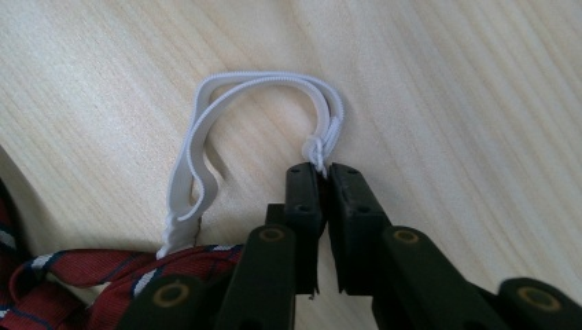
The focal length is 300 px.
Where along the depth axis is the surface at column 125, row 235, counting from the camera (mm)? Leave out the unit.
115

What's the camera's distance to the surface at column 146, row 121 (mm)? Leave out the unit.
110

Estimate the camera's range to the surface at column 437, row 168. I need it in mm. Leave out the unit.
118

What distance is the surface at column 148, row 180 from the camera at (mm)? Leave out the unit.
113

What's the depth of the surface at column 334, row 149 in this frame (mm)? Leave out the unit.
113

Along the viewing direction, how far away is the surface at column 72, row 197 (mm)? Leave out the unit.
112

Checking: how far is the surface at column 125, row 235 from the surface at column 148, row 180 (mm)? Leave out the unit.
24

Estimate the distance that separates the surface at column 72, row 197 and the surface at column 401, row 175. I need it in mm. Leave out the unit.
127

